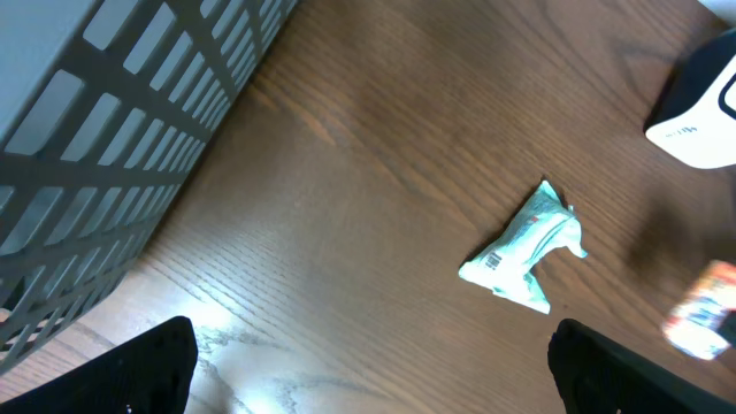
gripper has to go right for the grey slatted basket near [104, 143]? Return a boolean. false
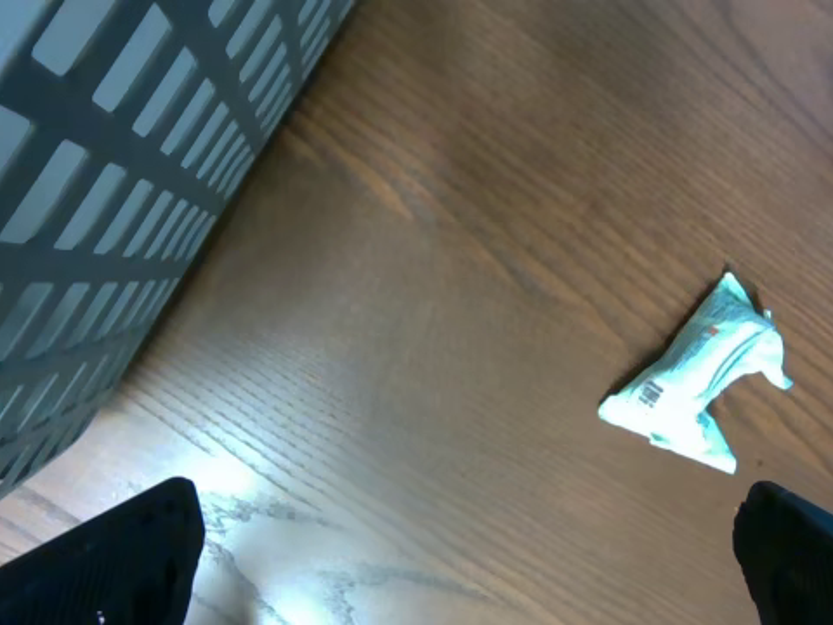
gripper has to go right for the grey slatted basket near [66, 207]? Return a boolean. false
